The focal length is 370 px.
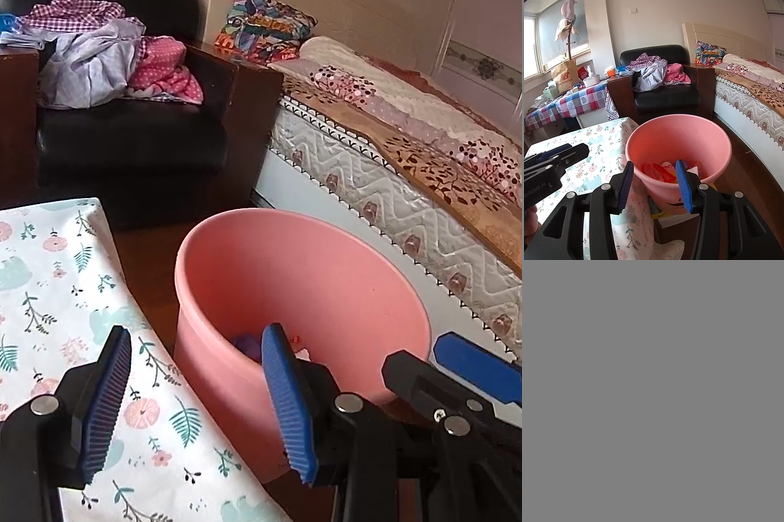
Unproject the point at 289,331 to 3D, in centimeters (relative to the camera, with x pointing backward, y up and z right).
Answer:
(-45.7, -8.7, 3.7)

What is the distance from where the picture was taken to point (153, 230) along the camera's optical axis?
115.8 centimetres

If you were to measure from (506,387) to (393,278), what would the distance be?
22.1 cm

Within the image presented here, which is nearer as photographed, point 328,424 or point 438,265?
point 328,424

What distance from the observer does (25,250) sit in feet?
0.913

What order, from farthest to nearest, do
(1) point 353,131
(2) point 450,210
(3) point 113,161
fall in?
1. (1) point 353,131
2. (3) point 113,161
3. (2) point 450,210

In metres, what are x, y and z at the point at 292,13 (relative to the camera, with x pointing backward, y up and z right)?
(-1.404, 1.095, 0.185)

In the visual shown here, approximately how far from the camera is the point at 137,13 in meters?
1.111

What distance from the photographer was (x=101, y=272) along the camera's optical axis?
0.931 feet

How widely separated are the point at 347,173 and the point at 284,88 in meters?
0.376

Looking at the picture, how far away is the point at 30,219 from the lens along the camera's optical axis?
29.8cm

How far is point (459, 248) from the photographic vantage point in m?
0.804

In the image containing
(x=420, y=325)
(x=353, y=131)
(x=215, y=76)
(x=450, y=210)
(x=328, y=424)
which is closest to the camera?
(x=328, y=424)

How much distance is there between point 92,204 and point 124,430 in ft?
0.766

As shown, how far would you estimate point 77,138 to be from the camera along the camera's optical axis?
80.9cm

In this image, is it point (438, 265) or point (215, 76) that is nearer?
point (438, 265)

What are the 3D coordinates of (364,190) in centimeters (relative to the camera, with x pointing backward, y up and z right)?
(-99.7, 19.0, 28.8)

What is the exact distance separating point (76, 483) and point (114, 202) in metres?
1.023

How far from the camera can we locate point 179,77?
1091mm

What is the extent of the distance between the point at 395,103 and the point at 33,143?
3.655ft

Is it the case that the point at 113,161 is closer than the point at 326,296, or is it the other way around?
the point at 326,296

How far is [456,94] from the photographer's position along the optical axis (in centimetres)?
267.8

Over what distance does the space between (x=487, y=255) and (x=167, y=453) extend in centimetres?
81.0
